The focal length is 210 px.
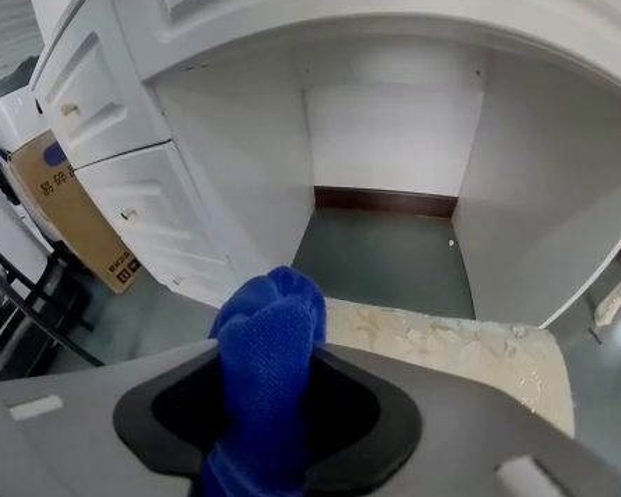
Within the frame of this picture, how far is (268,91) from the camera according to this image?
380 millimetres

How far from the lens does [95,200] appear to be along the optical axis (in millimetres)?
333

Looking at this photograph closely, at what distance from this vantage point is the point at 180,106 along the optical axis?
0.619ft

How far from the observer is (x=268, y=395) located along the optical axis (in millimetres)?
75

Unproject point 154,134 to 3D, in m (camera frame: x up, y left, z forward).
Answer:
(0.138, 0.185, 0.187)

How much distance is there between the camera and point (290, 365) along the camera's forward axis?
0.080 meters

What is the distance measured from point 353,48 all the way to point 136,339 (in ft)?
3.745

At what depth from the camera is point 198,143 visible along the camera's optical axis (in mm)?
233

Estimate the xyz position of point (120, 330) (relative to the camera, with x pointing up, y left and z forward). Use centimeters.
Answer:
(-30.7, 65.2, 53.3)

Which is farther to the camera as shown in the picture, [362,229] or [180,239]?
[362,229]

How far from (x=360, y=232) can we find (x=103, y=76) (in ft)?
2.644

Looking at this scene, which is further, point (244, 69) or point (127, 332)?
point (127, 332)

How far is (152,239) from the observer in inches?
14.89

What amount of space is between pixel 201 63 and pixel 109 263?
832mm

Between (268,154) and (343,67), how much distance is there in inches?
15.83

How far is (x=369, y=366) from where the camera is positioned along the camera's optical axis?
78 mm

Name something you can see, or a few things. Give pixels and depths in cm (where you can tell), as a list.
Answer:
- cloth (267, 390): 7.5 cm
- seat (479, 346)
